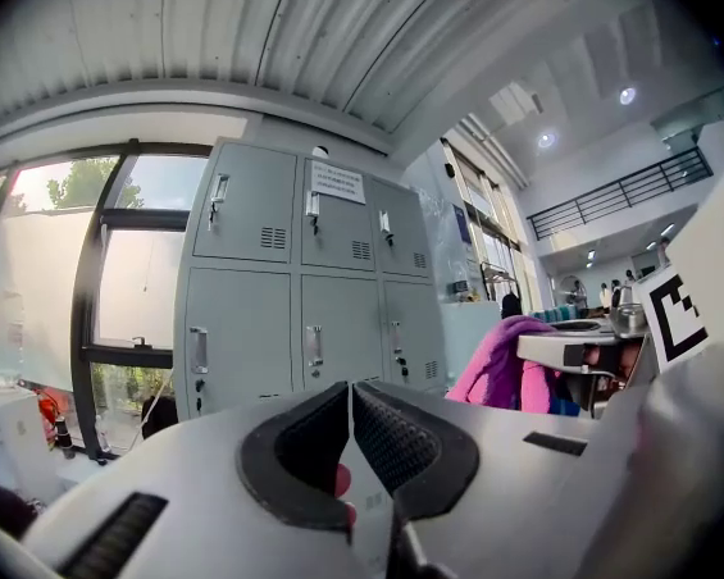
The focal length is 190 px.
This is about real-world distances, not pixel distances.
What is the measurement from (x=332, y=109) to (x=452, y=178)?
1.829 m

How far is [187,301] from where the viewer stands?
357 millimetres

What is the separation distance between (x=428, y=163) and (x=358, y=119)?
108.4 centimetres

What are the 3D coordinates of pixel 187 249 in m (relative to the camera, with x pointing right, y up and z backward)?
(-0.438, 0.103, -0.375)

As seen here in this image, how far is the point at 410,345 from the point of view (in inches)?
26.90

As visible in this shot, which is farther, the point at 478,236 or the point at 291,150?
the point at 478,236

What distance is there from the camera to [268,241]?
49.4cm

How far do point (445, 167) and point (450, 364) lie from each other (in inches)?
103.76

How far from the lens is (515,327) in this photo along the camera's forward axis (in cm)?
15.7

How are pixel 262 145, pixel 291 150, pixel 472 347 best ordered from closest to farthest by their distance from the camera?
1. pixel 262 145
2. pixel 291 150
3. pixel 472 347

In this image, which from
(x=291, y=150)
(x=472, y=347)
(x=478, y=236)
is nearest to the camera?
(x=291, y=150)

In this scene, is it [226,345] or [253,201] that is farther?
[253,201]

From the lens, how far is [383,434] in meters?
0.076

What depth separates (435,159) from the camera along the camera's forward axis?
220.1cm

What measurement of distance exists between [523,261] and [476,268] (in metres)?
3.953

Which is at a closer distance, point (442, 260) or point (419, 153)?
point (442, 260)

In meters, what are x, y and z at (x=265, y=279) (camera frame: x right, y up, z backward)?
(-0.252, 0.025, -0.471)

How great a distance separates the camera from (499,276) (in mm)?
2336

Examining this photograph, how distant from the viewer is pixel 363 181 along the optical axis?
0.738 m

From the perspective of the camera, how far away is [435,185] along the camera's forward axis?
1978 millimetres

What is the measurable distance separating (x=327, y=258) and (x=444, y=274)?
0.641 meters

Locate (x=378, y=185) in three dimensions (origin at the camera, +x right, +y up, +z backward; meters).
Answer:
(0.077, 0.454, -0.782)

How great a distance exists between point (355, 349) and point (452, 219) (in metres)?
1.066
